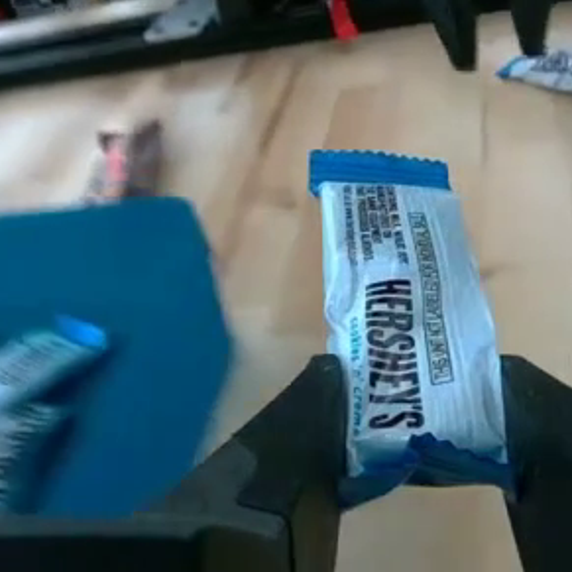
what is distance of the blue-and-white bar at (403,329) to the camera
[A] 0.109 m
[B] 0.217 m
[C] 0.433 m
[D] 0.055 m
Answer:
A
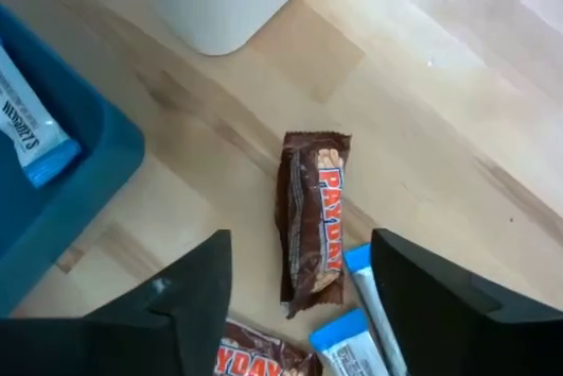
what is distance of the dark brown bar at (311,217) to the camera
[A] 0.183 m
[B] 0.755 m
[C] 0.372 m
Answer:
A
